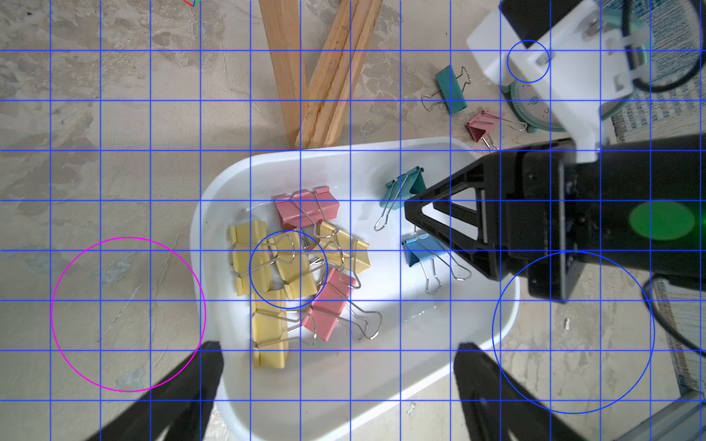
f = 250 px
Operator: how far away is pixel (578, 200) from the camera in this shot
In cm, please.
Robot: 11.4 cm
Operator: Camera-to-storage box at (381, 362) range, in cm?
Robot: 19.9 cm
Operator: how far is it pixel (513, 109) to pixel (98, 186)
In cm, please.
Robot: 47.7 cm
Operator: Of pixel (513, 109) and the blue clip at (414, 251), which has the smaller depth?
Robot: the blue clip at (414, 251)
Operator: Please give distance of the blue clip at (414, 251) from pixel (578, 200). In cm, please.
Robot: 14.1 cm
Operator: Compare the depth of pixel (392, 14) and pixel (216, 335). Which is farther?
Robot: pixel (392, 14)
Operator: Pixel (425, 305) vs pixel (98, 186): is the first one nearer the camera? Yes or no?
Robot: no
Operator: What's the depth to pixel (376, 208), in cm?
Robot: 24.7 cm
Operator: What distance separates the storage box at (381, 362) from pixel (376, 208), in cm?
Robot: 12.7 cm
